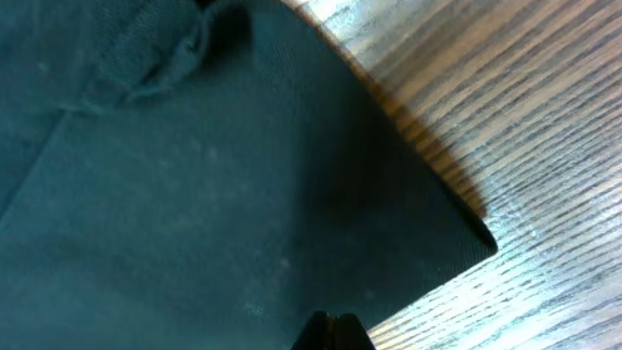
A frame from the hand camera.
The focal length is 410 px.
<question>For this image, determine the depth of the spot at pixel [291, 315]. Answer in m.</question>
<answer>0.149</answer>
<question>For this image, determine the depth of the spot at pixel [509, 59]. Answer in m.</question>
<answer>0.101</answer>
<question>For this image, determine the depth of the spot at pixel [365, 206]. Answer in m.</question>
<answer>0.126</answer>
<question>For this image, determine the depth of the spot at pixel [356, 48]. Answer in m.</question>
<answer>0.110</answer>
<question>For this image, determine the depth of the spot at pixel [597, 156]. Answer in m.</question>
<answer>0.105</answer>
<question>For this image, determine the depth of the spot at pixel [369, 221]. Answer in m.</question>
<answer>0.128</answer>
